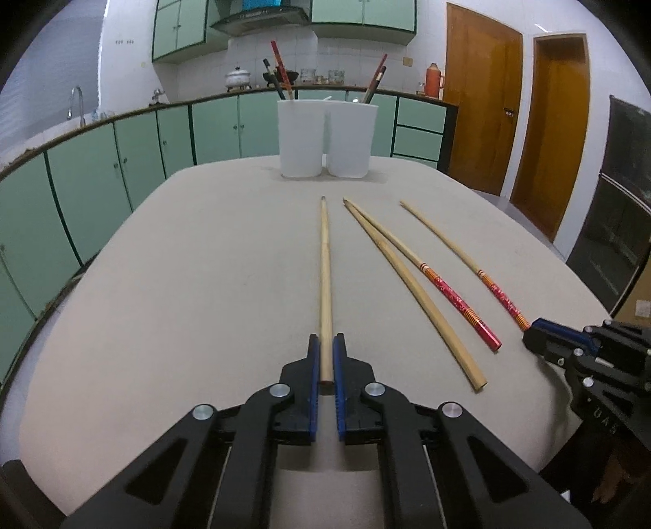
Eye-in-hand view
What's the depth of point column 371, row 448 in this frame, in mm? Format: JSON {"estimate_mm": 89}
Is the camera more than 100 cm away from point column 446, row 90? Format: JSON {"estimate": true}
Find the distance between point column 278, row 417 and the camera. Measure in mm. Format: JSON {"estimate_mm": 70}
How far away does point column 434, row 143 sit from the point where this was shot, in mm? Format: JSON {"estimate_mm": 1549}
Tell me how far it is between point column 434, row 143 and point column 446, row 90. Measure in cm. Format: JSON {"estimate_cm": 79.0}
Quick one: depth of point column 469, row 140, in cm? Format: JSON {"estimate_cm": 188.9}
